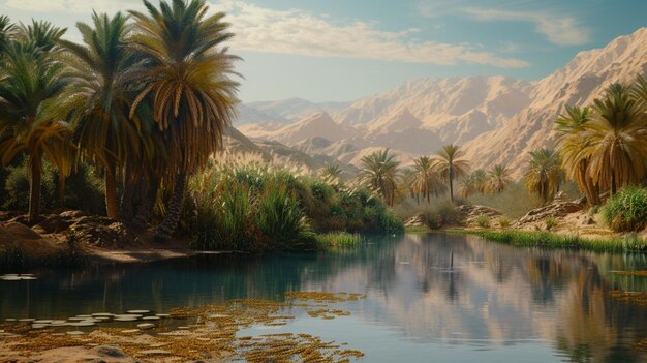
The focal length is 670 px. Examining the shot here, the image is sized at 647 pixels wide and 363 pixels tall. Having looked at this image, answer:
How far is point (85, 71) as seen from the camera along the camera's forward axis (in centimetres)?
2442

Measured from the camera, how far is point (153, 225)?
2650 cm

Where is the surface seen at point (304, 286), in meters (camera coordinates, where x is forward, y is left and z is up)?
(16.53, 0.47, -2.59)

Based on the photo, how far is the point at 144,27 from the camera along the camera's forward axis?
24875mm

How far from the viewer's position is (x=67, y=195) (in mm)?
28672

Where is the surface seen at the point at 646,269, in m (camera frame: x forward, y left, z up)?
(21.50, -10.31, -2.80)

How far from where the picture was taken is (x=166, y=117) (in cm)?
2383

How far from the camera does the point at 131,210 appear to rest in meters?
25.8

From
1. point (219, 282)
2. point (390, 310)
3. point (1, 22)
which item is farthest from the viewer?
point (1, 22)

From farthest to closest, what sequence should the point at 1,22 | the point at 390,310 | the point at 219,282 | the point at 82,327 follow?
the point at 1,22, the point at 219,282, the point at 390,310, the point at 82,327

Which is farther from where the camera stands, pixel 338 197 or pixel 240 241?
pixel 338 197

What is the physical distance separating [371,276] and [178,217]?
855cm

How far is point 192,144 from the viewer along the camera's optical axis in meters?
24.6

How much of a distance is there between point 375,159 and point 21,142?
48974mm

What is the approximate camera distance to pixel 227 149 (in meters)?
33.4

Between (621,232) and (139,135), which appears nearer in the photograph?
(139,135)

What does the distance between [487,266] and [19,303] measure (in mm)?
15626

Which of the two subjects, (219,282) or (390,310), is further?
(219,282)

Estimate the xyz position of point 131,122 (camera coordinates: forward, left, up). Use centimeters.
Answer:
(2447, 696, 214)

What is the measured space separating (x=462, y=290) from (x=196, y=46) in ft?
45.3

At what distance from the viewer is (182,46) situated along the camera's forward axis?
80.0ft

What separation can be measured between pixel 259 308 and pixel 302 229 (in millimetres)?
15859

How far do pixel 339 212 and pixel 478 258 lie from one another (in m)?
15.2
